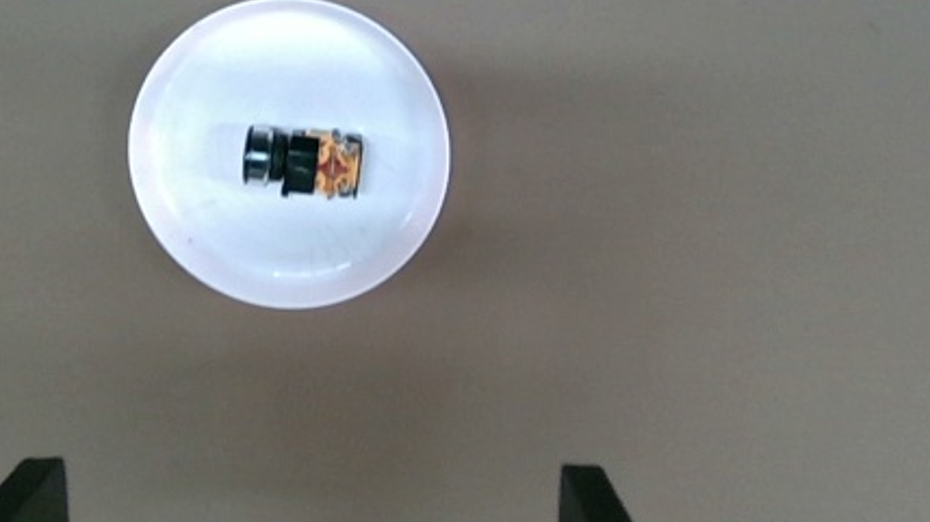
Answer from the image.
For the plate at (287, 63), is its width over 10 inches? no
